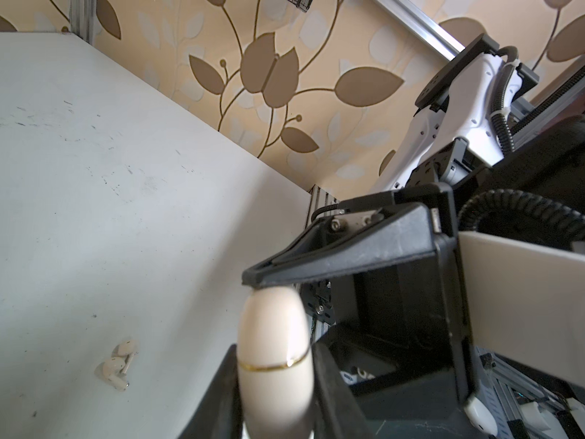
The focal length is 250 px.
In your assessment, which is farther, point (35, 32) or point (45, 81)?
point (35, 32)

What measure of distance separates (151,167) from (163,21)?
0.41 metres

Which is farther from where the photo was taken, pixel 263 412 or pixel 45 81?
pixel 45 81

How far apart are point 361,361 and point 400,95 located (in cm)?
61.1

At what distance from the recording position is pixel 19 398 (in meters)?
0.19

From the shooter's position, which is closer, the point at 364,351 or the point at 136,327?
the point at 364,351

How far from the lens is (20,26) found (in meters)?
0.48

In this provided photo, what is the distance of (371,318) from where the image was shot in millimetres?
146

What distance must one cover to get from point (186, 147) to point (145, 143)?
0.08 meters

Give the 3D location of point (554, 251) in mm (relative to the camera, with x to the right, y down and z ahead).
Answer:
(93, 11, 92)

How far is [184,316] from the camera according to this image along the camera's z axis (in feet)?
0.99

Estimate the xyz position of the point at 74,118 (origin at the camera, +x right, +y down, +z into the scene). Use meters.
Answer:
(-0.380, -0.165, 0.404)

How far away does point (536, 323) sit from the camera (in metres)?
0.10

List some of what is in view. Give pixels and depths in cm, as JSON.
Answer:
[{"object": "closed cream case", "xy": [272, 326], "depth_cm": 7.6}, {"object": "cream earbuds", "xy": [116, 364], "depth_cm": 23.2}]

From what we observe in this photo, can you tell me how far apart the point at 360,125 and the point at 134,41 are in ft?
2.05

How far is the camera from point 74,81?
1.522 feet

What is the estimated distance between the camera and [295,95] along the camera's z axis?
628 millimetres

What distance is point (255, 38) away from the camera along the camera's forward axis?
579mm
